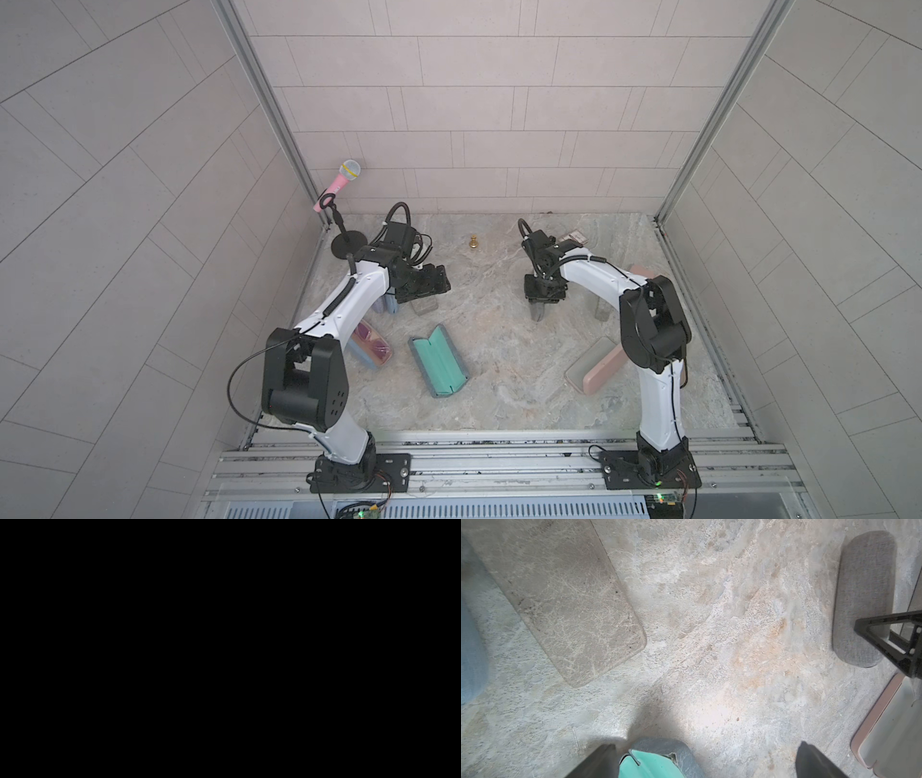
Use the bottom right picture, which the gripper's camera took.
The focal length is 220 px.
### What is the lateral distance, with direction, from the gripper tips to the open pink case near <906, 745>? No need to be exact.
The arm's lateral step to align the jaws with the open pink case near <906, 745> is 32 centimeters to the right.

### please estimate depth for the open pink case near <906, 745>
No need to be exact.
The open pink case near <906, 745> appears at a camera distance of 36 centimeters.

